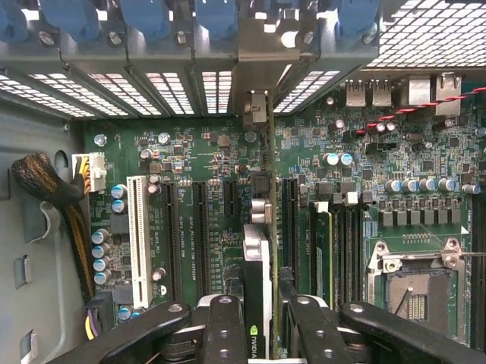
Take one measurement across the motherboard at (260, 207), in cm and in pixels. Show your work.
Physical size ~ 27.4 cm
Edge pixels: (89, 197), (471, 221)
Apparent size = sqrt((471 - 89)**2 + (221 - 197)**2) = 383 px
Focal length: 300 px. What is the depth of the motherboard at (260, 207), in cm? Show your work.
Depth = focal length * physical size / apparent size = 300 * 27.4 / 383 = 21.5 cm
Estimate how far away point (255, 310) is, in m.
0.137
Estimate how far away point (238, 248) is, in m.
0.208
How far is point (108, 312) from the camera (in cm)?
19.3
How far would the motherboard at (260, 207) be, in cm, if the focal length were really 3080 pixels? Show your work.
Depth = focal length * physical size / apparent size = 3080 * 27.4 / 383 = 220.3 cm
